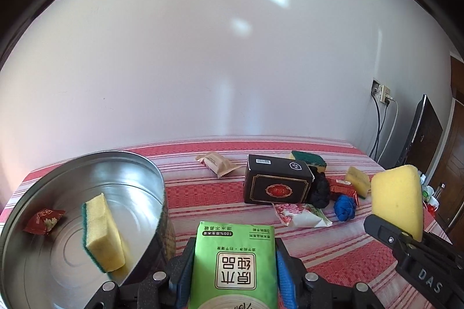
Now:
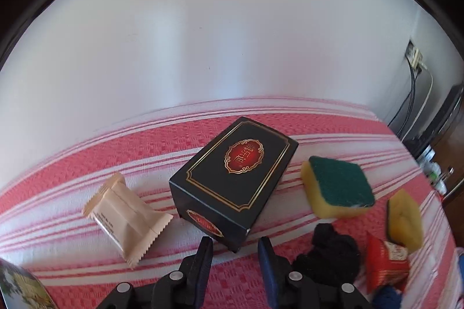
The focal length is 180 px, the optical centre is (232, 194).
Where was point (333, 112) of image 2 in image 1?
[317, 143]
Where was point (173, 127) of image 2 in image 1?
[222, 143]
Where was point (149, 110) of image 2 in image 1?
[208, 133]
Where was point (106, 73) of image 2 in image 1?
[190, 106]
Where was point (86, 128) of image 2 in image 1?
[167, 135]
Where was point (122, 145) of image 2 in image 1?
[193, 146]
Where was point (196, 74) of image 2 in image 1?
[236, 117]
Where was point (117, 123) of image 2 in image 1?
[187, 137]
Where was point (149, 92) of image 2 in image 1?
[210, 123]
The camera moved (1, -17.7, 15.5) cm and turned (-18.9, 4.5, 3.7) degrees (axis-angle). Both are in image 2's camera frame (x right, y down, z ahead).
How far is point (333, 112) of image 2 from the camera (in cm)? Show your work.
Same point in image 1: (317, 143)
Lens distortion: too large to triangulate
Estimated depth ≈ 30.2 cm
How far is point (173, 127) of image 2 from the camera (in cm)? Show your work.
Same point in image 1: (222, 143)
Lens distortion: too large to triangulate
Estimated depth ≈ 22.9 cm
